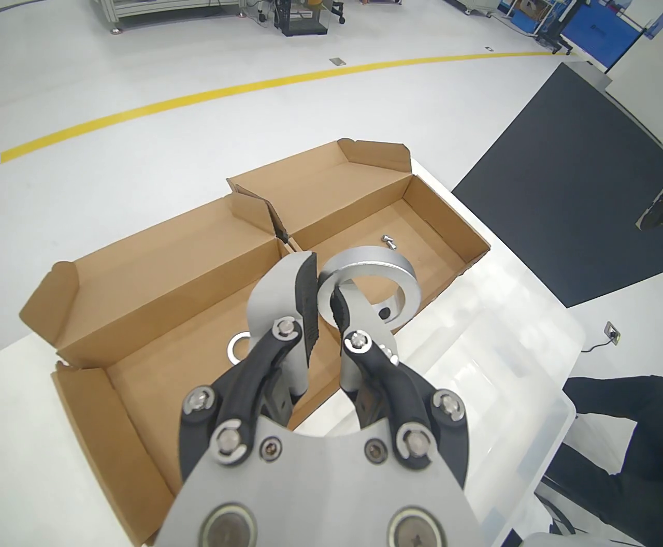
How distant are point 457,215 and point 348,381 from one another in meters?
0.488

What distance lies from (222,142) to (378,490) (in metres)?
1.833

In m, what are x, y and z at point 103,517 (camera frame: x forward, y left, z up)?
(0.255, 0.260, -0.285)

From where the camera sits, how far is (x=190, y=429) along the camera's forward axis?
66 millimetres

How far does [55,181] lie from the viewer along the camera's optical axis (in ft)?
3.918

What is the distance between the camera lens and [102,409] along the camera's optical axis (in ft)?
0.897

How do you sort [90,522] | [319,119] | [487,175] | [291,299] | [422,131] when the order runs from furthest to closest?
[422,131]
[319,119]
[487,175]
[90,522]
[291,299]

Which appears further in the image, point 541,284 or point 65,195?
point 65,195

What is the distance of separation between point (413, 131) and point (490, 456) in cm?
223.8

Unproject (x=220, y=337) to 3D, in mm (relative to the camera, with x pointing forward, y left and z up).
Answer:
(366, 153, -91)

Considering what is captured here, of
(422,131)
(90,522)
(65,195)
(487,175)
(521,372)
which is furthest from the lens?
(422,131)

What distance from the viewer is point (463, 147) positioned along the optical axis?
2043 millimetres

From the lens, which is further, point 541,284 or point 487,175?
point 487,175

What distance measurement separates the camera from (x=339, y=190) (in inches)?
19.33

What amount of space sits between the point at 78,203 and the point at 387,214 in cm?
153.5

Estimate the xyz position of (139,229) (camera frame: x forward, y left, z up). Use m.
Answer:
(1.181, 0.903, 0.233)

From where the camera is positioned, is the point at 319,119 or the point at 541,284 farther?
the point at 319,119

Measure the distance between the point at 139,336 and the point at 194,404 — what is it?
0.338 meters

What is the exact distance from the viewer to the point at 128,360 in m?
0.330

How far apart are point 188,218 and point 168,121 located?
1.490m

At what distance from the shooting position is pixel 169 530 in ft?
0.151

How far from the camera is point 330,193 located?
0.482 metres

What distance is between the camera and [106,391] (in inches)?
11.57
